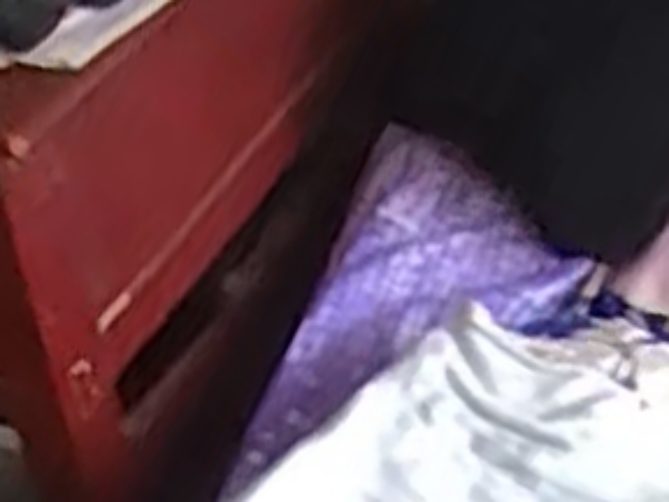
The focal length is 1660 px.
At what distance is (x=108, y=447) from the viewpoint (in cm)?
93.8

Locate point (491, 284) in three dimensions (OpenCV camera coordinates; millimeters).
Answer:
(90, 19, 956)

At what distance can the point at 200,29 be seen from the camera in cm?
96.2

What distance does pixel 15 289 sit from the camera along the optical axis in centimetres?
83.7

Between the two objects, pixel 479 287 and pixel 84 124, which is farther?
pixel 479 287

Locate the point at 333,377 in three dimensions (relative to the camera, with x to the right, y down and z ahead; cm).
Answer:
(-0.1, 7.3, 96.2)

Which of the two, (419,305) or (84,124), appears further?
(419,305)

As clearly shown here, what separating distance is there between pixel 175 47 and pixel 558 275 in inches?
9.91

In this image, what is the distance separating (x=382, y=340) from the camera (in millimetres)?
959

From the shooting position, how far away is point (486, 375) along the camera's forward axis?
834mm

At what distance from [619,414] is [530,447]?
50 mm

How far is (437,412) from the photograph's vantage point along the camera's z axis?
82.5 centimetres

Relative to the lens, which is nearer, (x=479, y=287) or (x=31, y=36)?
(x=31, y=36)

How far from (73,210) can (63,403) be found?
0.335ft

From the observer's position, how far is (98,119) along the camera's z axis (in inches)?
34.89

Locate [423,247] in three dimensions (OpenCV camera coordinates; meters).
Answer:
(0.053, -0.002, 0.984)

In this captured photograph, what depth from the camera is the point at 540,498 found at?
784mm

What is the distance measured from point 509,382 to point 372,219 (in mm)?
206

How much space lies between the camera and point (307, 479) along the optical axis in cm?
80.7

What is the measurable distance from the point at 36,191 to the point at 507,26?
467mm

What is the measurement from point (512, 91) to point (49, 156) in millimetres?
475
